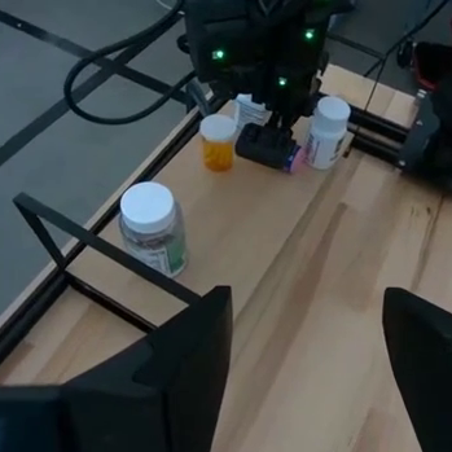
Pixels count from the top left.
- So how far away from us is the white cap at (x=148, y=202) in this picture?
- ~15.6 inches
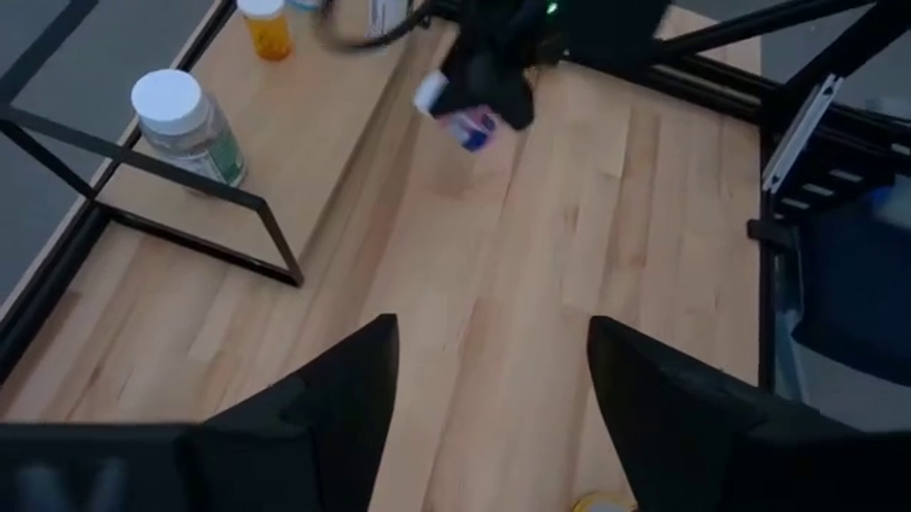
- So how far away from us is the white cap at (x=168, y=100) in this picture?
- ~13.7 inches
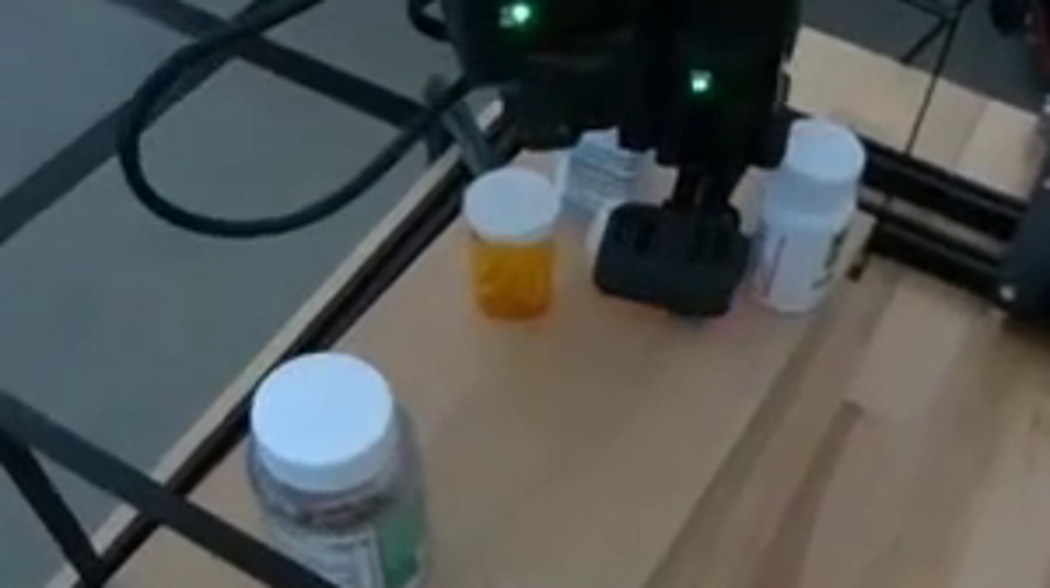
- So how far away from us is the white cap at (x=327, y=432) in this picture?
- ~15.6 inches
